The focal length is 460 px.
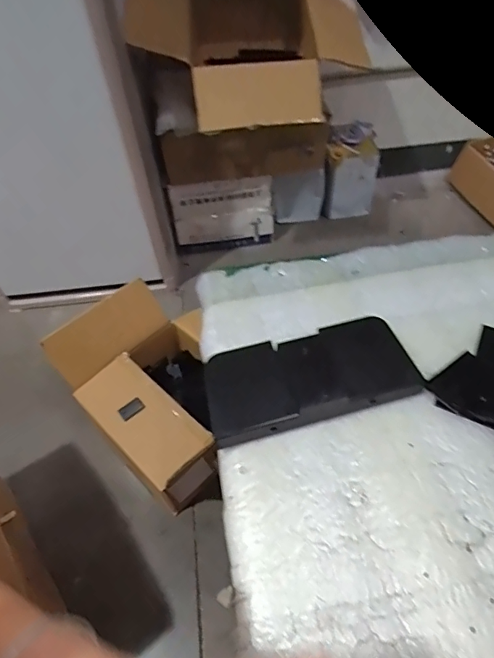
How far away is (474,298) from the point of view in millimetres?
419

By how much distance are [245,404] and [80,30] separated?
1.340 m

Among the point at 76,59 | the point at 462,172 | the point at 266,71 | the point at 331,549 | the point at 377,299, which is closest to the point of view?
the point at 331,549

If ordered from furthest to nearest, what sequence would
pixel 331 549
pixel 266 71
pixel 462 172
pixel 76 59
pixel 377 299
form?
pixel 462 172, pixel 76 59, pixel 266 71, pixel 377 299, pixel 331 549

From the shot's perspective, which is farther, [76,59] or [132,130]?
[76,59]

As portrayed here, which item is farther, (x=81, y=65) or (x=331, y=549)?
(x=81, y=65)

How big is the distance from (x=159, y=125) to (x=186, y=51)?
0.207m

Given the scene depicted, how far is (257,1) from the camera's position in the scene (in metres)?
1.227

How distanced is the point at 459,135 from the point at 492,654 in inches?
69.33

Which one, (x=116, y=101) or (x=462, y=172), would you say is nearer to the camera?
(x=116, y=101)

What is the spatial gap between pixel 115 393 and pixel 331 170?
1034 millimetres

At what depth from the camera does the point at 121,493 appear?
1.171 m

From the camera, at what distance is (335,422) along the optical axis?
0.350m

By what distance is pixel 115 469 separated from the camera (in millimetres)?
1195

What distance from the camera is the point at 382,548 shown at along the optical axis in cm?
29.6

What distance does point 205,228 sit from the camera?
62.27 inches

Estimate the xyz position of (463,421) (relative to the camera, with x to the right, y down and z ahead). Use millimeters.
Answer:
(167, 71, 347)

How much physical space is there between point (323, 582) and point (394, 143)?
1.759 m

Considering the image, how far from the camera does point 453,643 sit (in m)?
0.260

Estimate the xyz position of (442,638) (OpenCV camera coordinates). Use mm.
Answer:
(114, 180, 263)

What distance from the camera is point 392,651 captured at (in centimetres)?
26.2

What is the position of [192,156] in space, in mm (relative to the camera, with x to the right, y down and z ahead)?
(-157, -502, 1331)
